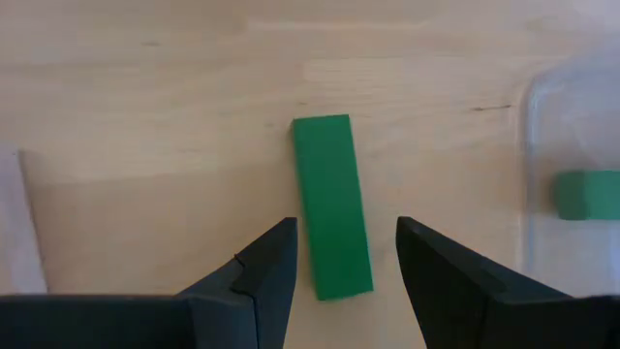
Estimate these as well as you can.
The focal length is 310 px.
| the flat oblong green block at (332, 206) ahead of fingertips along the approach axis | 1.0 cm. |
